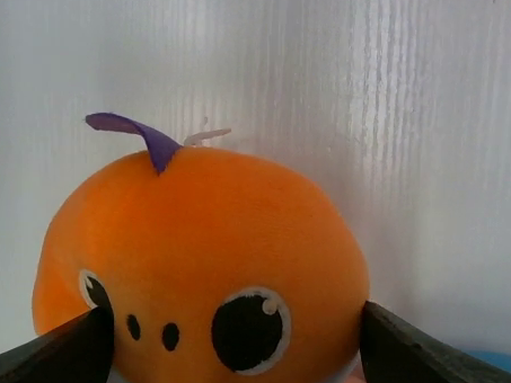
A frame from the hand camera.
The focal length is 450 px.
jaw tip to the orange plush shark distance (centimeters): 4.4
